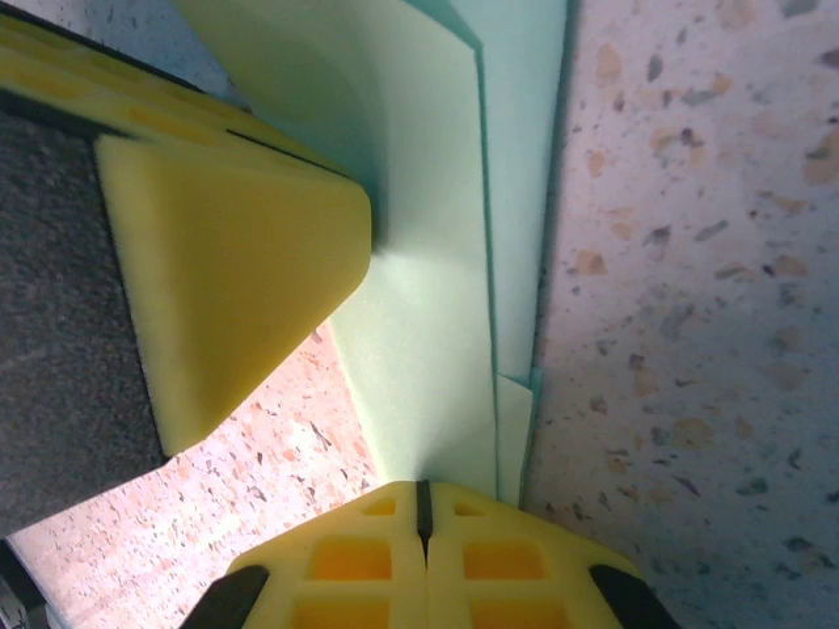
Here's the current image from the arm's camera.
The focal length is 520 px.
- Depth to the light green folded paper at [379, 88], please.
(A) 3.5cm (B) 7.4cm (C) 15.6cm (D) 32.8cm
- (B)
